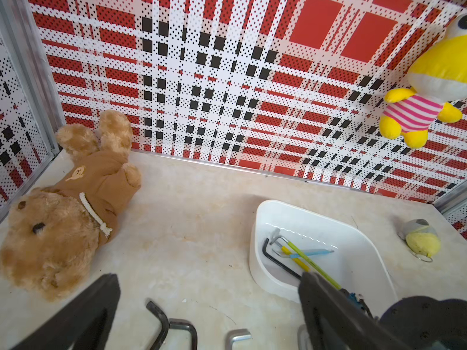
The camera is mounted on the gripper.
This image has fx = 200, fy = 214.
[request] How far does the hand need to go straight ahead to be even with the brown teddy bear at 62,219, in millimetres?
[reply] 149 millimetres.
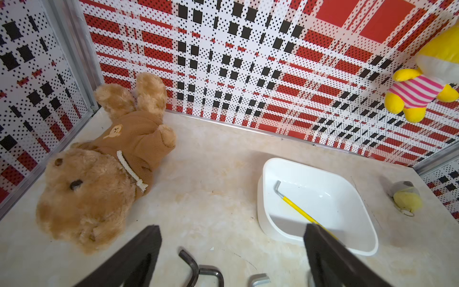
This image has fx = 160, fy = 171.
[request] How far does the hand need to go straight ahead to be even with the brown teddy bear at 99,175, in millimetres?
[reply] 121 millimetres.
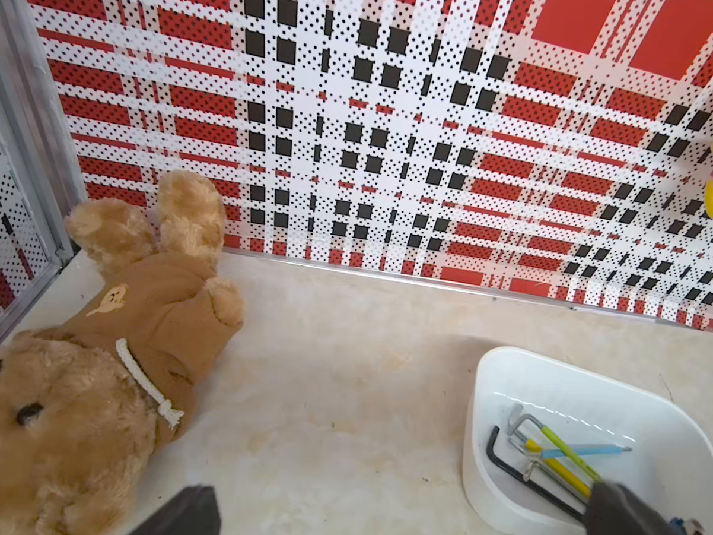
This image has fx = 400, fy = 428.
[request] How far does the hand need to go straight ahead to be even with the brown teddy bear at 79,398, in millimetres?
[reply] 139 millimetres.
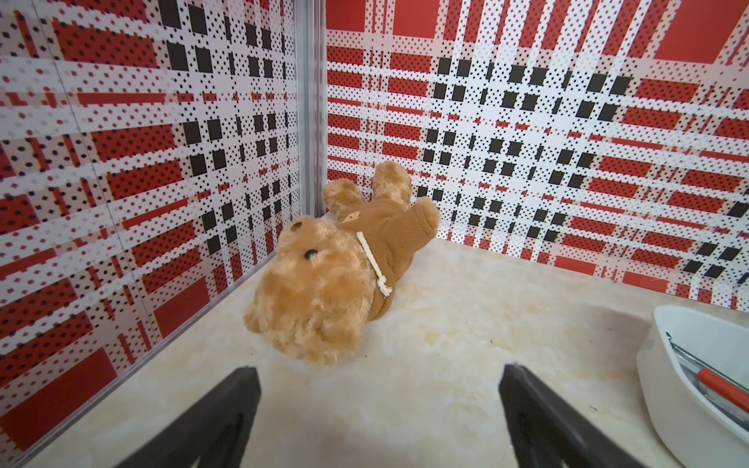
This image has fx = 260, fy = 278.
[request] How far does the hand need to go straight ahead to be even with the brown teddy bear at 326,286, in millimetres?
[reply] 120 millimetres.
